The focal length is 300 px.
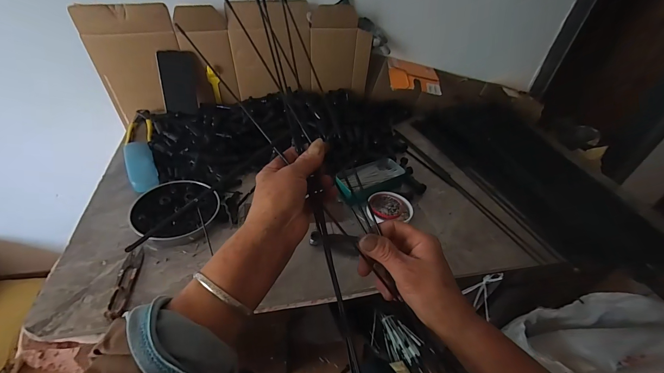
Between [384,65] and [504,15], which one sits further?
[504,15]

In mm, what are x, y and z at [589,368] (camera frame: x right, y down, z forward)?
(577, 408, 686)

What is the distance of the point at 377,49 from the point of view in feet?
2.866

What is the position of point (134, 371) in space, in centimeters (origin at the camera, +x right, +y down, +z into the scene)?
(-12.8, 12.1, 19.6)

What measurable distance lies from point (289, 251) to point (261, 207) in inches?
1.91

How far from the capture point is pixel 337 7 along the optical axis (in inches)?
29.79

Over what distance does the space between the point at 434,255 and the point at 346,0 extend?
73.4 centimetres

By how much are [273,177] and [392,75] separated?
2.294 feet

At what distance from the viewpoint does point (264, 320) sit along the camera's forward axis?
689mm

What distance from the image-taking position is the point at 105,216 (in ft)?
1.713

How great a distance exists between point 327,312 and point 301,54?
91.7 cm

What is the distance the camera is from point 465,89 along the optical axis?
1012mm

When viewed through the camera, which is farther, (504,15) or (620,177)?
(620,177)

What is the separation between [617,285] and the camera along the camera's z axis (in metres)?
0.791

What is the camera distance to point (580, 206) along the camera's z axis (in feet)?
2.596

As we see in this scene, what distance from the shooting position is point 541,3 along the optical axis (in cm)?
107.1

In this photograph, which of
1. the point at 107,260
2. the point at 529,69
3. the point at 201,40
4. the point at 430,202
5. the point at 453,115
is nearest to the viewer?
the point at 107,260

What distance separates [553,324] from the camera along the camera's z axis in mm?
827

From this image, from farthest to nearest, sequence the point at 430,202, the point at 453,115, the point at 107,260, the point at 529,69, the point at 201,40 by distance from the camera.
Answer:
the point at 529,69 → the point at 453,115 → the point at 201,40 → the point at 430,202 → the point at 107,260

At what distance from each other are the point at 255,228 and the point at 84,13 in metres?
0.769

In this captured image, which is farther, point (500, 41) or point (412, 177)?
point (500, 41)

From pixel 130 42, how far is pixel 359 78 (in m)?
0.604

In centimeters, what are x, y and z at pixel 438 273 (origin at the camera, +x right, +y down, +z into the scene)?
(10.0, 8.2, 28.5)
